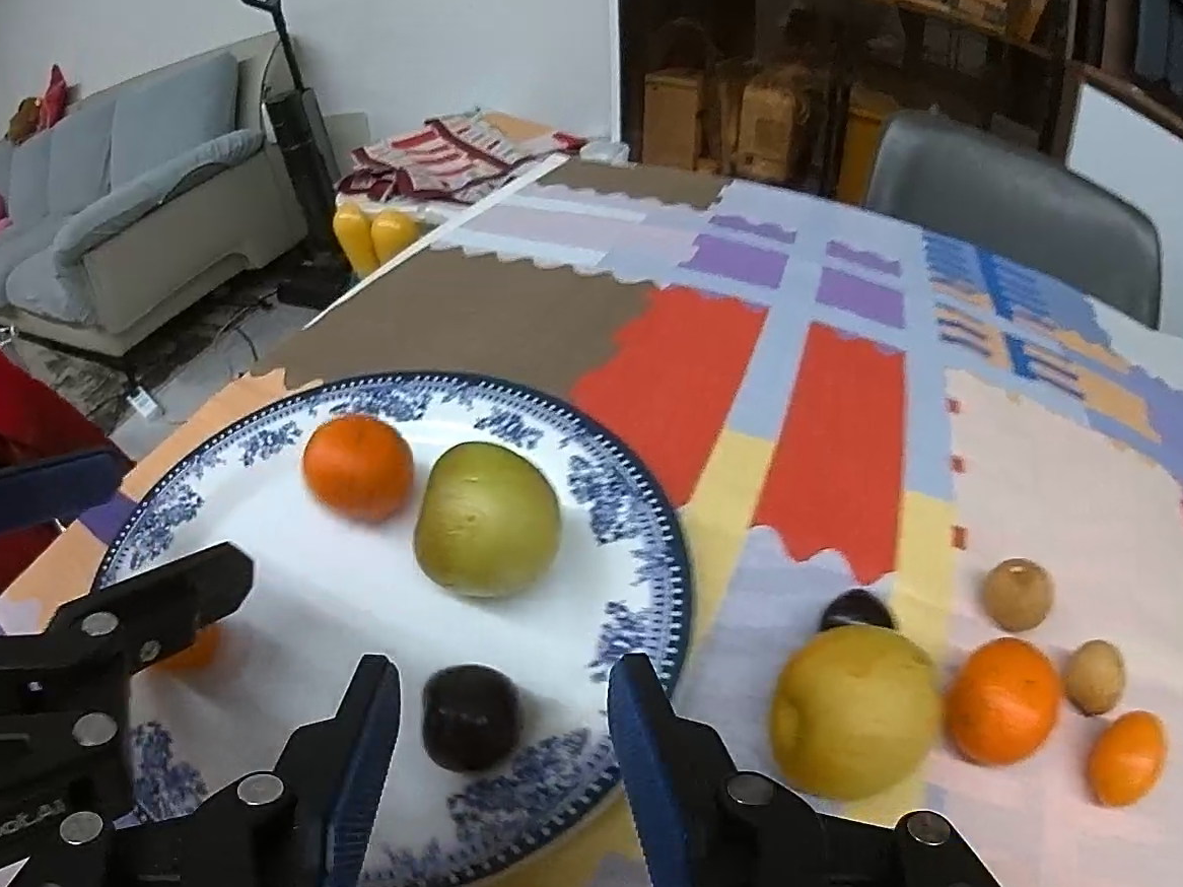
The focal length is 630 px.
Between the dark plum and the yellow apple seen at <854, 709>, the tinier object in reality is the dark plum.
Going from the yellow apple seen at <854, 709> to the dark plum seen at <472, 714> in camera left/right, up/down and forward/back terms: 4 inches to the left, 0 inches down and 1 inch forward.
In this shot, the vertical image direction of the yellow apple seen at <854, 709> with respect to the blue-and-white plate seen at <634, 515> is down.
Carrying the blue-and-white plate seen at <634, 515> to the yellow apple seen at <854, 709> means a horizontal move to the right in the frame.
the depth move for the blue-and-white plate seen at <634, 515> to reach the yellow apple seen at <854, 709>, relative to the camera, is closer
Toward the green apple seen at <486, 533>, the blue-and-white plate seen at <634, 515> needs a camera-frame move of 2 inches to the left, 0 inches down and 1 inch back.
